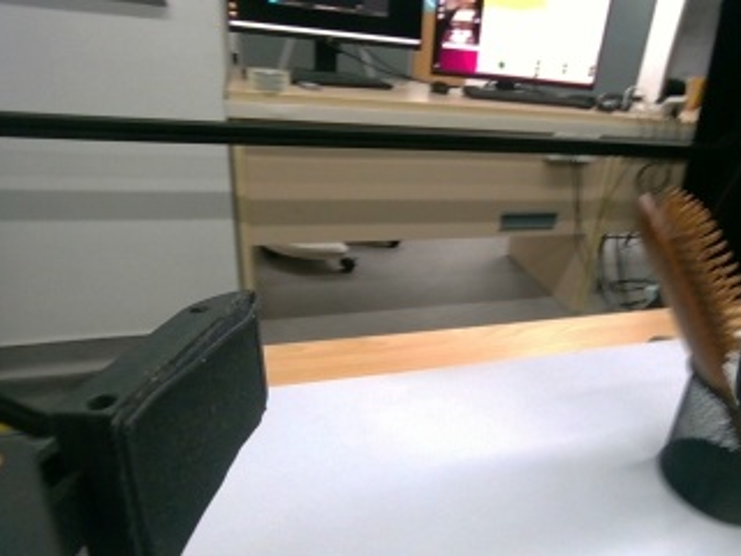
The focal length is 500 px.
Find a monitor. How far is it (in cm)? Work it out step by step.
Location: (515, 42)
Edge pixels: (434, 45), (600, 45)
Size in the image = 600 − 434 = 166 px
Actual size ≈ 60.4 cm
Distance = focal length × actual size ÷ size in the image = 500 × 60.4 ÷ 166 = 181.9 cm
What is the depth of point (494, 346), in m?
0.561
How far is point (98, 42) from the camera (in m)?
1.097
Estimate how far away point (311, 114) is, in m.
1.292
